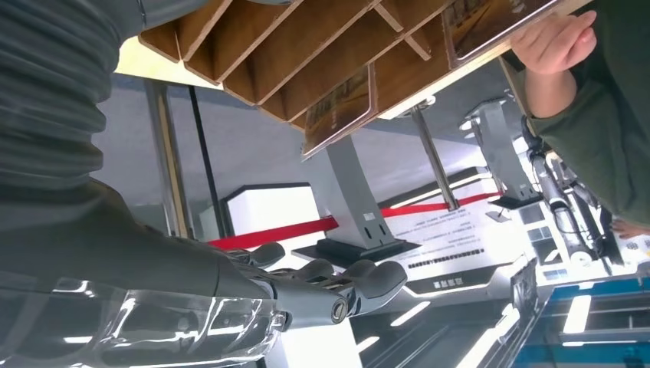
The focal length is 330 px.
> What's the distance to the spot at pixel <368, 83> from the camera position? Tell me briefly.
17.6 centimetres.
> I need to know if the spot at pixel <215, 42> is closer than 10 centimetres to the camera. (Y/N)
N.
> Compute the depth of the spot at pixel <194, 66> in camera coordinates. Tell me briefly.
About 18.9 centimetres from the camera.
> From the spot at pixel <215, 42>, how far is the spot at pixel <383, 84>? Tell me briefly.
approx 10.6 centimetres
> What distance separates the spot at pixel <301, 19> from the camera? Tell me briefly.
18.4 centimetres.
> Is the spot at pixel <573, 228> set back farther from the camera than the spot at pixel <383, 84>? (Y/N)
Y.
> If you measured straight from the spot at pixel <194, 66> to the spot at pixel <301, 19> with a ruler, what would you get? Tell me briefly.
Best guess: 6.7 centimetres.
> How far from the camera would you say the spot at pixel <574, 225> is? Tell me briefly.
About 147.4 centimetres from the camera.
